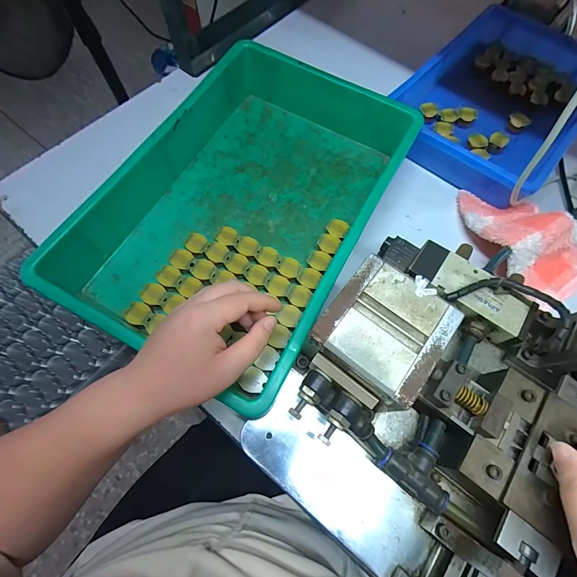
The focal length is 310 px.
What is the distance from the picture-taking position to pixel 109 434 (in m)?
0.223

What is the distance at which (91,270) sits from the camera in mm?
374

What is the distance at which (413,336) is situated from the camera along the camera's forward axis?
244 millimetres

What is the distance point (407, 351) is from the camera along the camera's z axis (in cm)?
23.6

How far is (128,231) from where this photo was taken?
1.323 ft

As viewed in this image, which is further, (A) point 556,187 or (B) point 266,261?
(A) point 556,187

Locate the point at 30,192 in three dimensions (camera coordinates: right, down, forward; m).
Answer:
(-0.417, -0.156, 0.499)

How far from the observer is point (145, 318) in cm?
34.9

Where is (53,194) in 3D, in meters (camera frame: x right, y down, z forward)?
(-0.424, -0.170, 0.558)

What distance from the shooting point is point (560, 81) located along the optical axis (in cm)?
54.4

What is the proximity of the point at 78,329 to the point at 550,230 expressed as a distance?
0.745 meters

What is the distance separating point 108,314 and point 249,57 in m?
0.418

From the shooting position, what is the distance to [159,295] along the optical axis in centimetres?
36.3

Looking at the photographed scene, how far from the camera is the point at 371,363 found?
0.763 ft

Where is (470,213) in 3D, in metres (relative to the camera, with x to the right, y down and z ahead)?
(0.258, -0.107, 0.440)

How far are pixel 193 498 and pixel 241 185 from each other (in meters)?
0.407

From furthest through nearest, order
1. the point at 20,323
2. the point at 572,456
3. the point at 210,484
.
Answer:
1. the point at 20,323
2. the point at 210,484
3. the point at 572,456

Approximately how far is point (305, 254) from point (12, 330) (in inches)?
21.32

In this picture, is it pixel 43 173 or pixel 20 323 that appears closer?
pixel 43 173

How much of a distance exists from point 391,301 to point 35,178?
576 mm

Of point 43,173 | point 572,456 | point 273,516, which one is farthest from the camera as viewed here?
point 43,173

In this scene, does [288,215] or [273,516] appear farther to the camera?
[288,215]

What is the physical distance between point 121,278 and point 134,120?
34.2 cm
